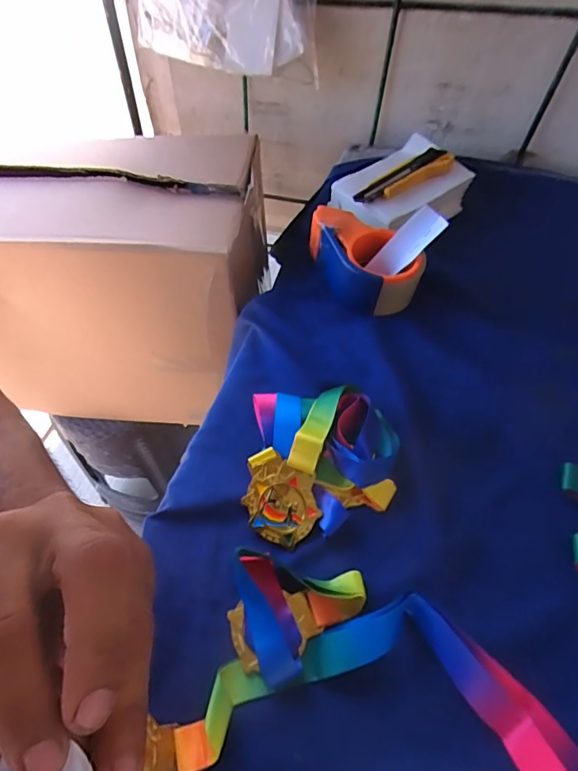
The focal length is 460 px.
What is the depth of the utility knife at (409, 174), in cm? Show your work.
Edges: (355, 201), (450, 153)
Real size parallel to the image plane ≈ 13.8 cm
Apparent size = √((450 − 355)² + (201 − 153)²) = 106 px
Distance from the camera = focal length × real size / apparent size = 460 × 13.8 / 106 = 59.9 cm
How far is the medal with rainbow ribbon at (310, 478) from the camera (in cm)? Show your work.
Edges: (292, 395), (292, 549)
Real size parallel to the image plane ≈ 14.0 cm
Apparent size = 549 − 395 = 154 px
Distance from the camera = focal length × real size / apparent size = 460 × 14.0 / 154 = 41.8 cm
